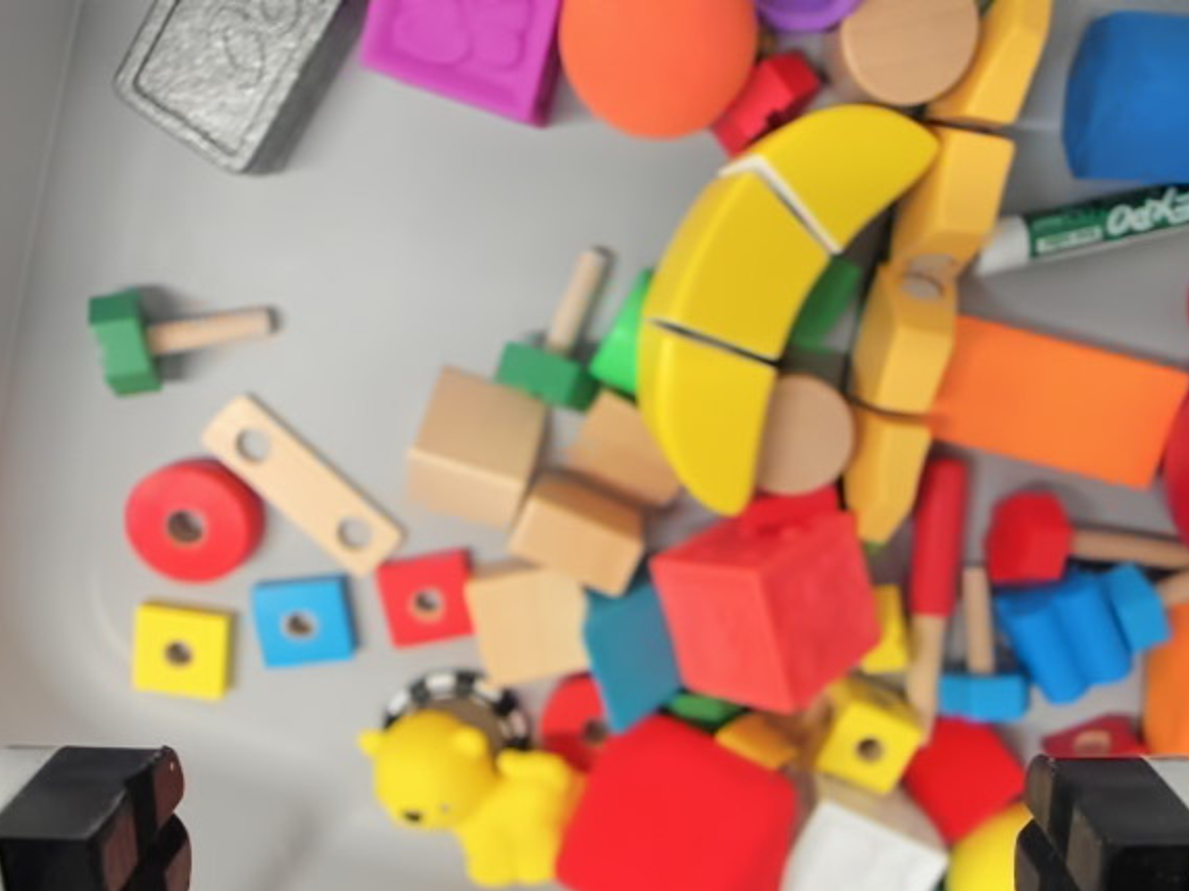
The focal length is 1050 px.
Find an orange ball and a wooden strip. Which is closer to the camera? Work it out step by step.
Orange ball: pixel (656, 59), depth ≈ 31.7 cm
Wooden strip: pixel (305, 484), depth ≈ 41.3 cm
Depths: 31.7 < 41.3
Closer to the camera: orange ball
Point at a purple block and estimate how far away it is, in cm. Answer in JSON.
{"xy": [469, 46], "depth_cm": 32.6}
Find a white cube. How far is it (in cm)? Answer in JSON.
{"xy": [863, 875], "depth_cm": 41.0}
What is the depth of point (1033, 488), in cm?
42.3
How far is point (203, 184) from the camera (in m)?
0.383
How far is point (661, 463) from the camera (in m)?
0.391
